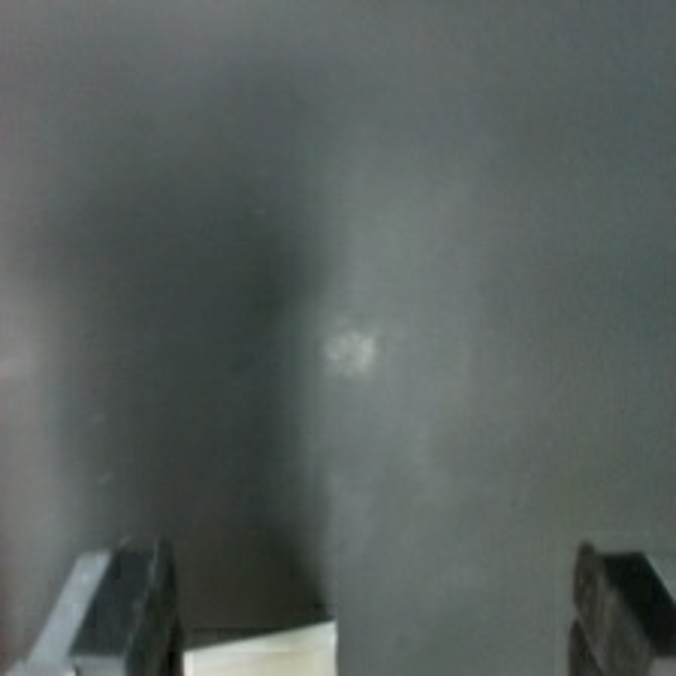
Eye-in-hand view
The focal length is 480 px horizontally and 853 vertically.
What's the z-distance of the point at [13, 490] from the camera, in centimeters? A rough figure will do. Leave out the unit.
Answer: 13
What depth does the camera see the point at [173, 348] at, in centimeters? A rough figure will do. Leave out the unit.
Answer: 13
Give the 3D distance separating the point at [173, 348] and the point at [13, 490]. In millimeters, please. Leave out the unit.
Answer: 51
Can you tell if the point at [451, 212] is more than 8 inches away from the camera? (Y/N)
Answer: N
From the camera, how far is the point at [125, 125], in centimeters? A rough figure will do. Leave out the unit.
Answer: 11
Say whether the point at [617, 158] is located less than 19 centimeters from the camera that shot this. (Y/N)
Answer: Y
